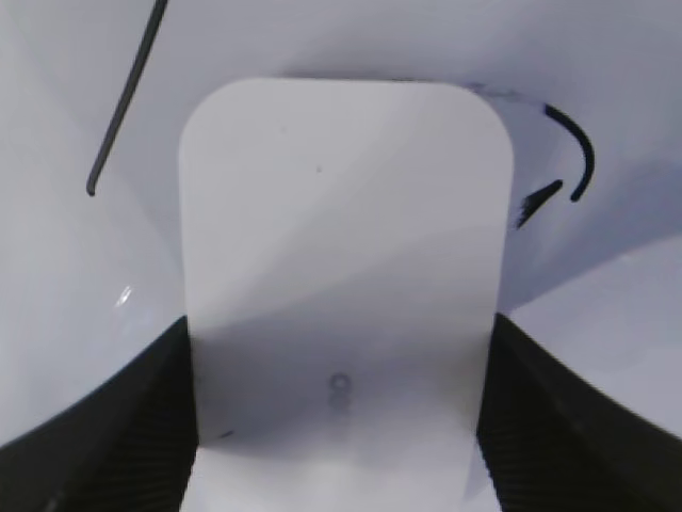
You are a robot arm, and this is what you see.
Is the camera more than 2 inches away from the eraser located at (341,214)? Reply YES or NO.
YES
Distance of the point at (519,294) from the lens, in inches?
6.1 inches
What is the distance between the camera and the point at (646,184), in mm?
142 millimetres
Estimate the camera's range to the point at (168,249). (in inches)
5.9 inches
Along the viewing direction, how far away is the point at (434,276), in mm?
103 millimetres
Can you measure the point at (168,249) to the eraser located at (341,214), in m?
0.071 metres
